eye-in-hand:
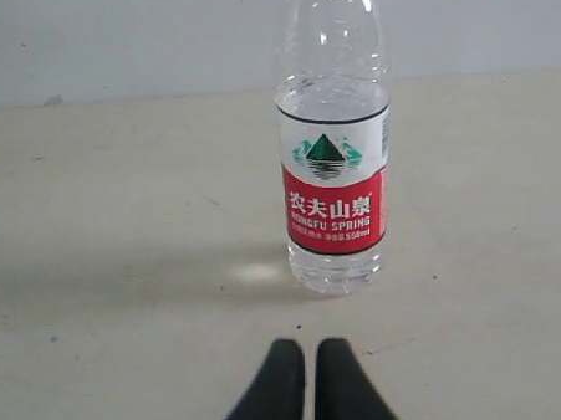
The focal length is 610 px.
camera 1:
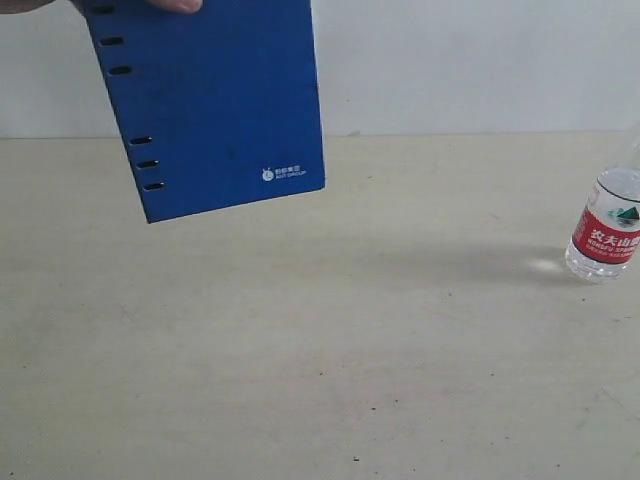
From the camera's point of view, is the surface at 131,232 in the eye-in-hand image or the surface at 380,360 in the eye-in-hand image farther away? the surface at 131,232 in the eye-in-hand image
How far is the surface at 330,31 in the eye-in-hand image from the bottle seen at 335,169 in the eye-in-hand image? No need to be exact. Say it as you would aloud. seven centimetres
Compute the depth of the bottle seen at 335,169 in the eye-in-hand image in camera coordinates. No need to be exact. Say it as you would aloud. thirty-four centimetres
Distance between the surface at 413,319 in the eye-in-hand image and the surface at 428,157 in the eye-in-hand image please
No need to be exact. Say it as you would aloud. twenty centimetres
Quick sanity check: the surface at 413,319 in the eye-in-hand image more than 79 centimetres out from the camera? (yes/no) no
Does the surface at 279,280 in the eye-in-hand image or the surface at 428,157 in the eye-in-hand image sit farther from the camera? the surface at 428,157 in the eye-in-hand image
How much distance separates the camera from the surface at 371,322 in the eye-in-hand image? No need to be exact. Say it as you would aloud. thirty-seven centimetres
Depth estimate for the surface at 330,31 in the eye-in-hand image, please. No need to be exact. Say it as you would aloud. thirty-one centimetres
